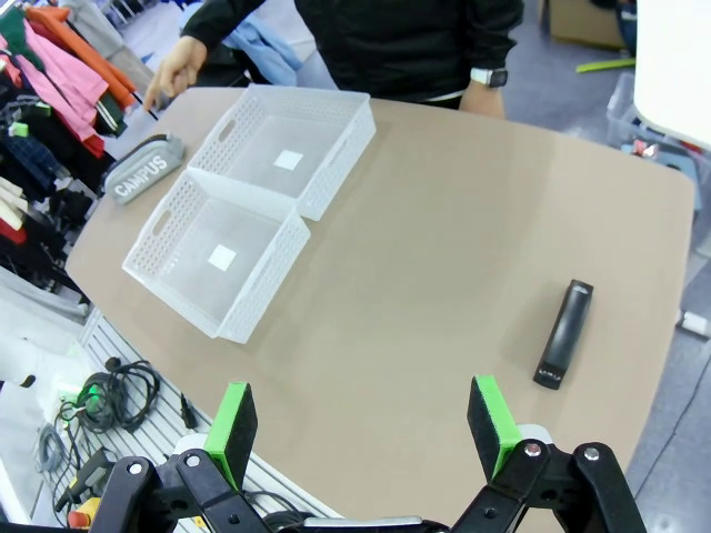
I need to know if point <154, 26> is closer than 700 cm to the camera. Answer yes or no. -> yes
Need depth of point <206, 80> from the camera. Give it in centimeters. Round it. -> 209 cm.
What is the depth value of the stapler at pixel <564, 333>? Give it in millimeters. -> I'd estimate 374 mm.
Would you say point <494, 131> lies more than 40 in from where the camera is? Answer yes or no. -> no
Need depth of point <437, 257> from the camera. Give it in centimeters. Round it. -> The camera is 52 cm from point <437, 257>.
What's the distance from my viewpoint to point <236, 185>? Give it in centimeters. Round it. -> That's 61 cm.
